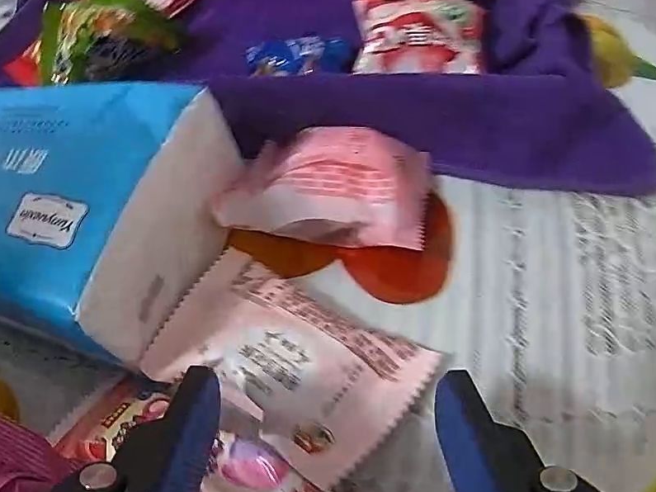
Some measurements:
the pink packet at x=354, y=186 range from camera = 17 centimetres.
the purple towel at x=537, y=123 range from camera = 17 centimetres.
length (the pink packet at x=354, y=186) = 7 centimetres.
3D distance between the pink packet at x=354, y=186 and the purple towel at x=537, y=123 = 7 centimetres.
